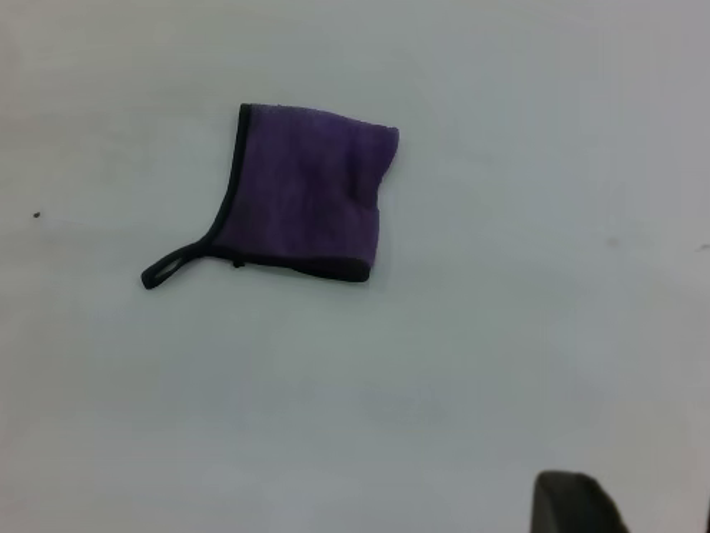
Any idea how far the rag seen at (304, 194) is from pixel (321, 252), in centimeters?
4.7 cm

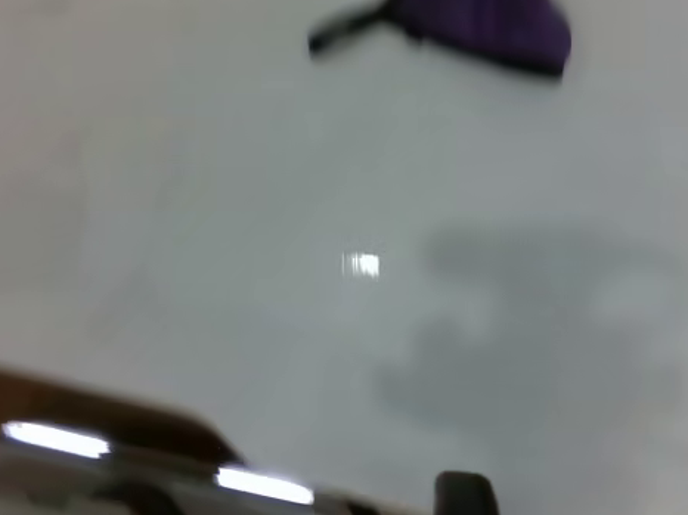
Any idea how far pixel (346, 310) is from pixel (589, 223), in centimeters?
14.8 cm

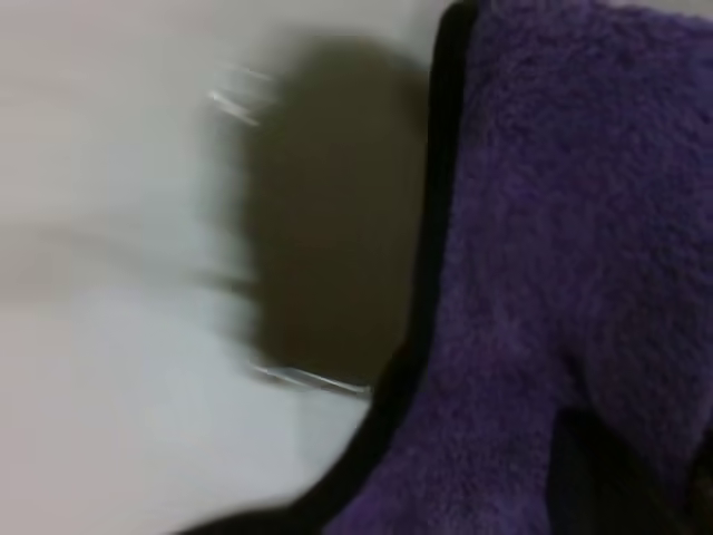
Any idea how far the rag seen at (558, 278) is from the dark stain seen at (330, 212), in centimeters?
5.2 cm

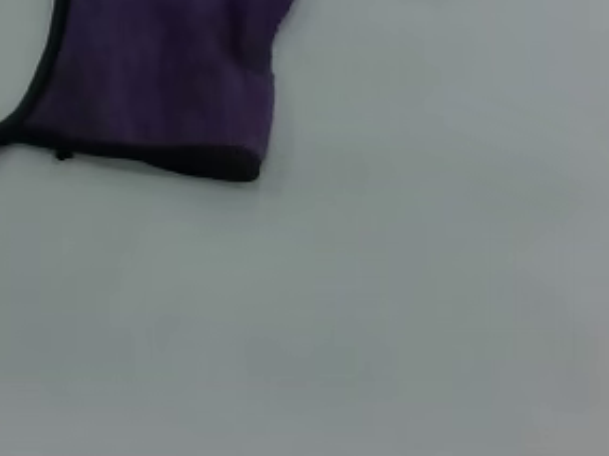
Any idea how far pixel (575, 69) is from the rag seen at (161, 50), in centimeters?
18.7 cm

